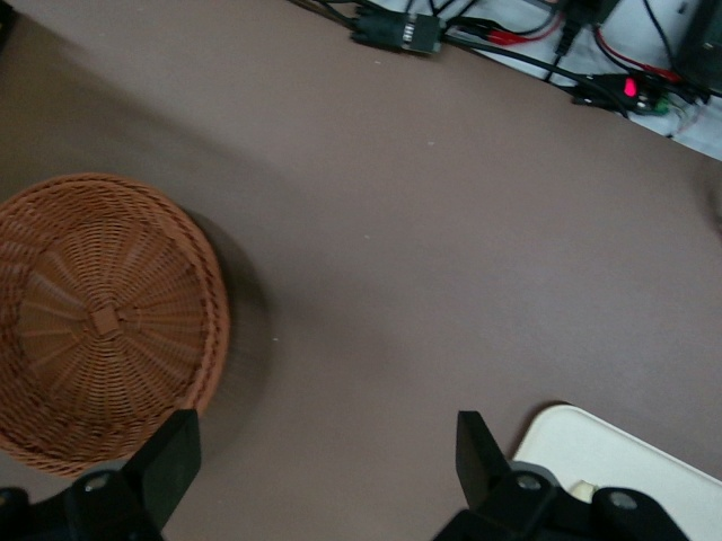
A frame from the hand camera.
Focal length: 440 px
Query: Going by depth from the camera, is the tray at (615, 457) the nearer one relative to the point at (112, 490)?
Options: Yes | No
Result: No
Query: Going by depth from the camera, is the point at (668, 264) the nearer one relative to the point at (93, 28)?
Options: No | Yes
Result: Yes
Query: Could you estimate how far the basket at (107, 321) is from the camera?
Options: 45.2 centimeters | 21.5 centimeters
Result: 45.2 centimeters
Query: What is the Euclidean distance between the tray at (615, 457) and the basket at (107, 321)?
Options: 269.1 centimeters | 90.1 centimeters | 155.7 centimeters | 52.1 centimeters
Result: 52.1 centimeters
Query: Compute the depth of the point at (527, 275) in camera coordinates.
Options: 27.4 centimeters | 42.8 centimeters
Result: 42.8 centimeters
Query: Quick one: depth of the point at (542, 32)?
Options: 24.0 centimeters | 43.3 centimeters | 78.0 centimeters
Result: 43.3 centimeters
